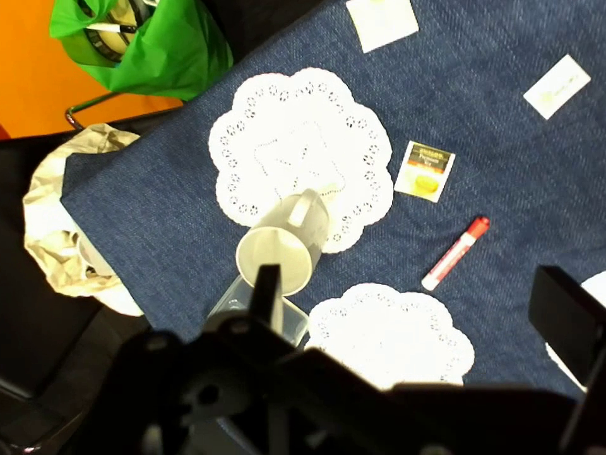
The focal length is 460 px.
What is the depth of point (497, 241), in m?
0.586
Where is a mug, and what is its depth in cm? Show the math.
Pixel: (285, 241)
Endpoints: (262, 218), (313, 269)
Apparent span = sqrt((313 - 262)^2 + (269 - 218)^2) = 72 px
Real span ≈ 8.5 cm
Distance = focal length * real span / apparent span = 460 * 8.5 / 72 = 54.3 cm
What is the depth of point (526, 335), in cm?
62.8
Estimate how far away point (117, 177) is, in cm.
65.6
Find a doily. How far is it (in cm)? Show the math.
Pixel: (296, 141)
Endpoints: (214, 124), (392, 184)
Apparent span = sqrt((392 - 214)^2 + (184 - 124)^2) = 188 px
Real span ≈ 24.0 cm
Distance = focal length * real span / apparent span = 460 * 24.0 / 188 = 58.7 cm
